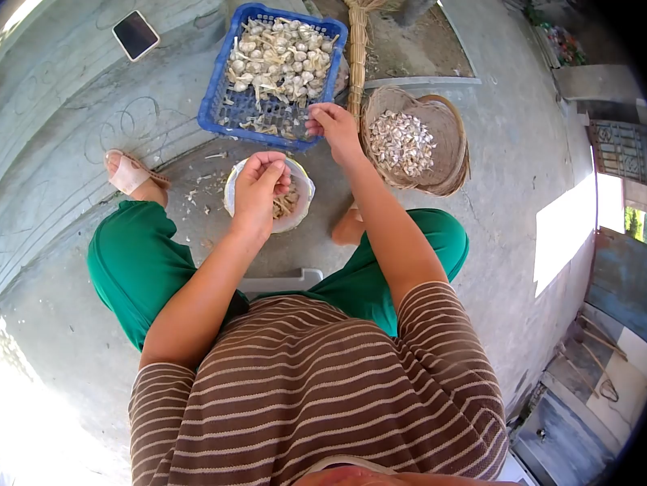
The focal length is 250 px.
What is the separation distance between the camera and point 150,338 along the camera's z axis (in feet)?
0.829

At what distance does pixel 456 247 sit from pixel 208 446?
1.498 feet

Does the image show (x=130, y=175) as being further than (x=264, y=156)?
Yes

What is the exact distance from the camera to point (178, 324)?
0.260m

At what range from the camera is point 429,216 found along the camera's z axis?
42.2 cm

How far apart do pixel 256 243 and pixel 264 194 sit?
6.4 cm

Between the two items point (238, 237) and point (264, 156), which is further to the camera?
point (264, 156)

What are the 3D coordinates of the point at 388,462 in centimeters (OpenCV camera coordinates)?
(6.1, 17.7, 14.1)

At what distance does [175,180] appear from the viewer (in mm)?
687

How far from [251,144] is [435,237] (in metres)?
0.618

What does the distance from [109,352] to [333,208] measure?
1206 millimetres

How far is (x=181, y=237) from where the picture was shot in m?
0.738

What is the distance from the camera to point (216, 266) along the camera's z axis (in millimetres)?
288

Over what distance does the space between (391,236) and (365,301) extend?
0.155 m

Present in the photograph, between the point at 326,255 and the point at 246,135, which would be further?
the point at 326,255

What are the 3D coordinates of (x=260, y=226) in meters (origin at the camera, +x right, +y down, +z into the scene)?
(-0.079, -0.021, 0.307)

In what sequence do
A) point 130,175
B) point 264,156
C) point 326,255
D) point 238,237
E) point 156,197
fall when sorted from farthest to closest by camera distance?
point 326,255 > point 156,197 > point 130,175 > point 264,156 > point 238,237

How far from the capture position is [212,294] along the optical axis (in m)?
0.285

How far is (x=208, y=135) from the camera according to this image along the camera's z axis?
0.560 metres

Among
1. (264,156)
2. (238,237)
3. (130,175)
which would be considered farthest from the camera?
(130,175)

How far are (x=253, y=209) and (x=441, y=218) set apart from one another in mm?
330

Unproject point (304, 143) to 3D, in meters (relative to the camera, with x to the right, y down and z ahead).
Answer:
(-0.037, -0.211, 0.500)

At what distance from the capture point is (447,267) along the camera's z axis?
1.308ft
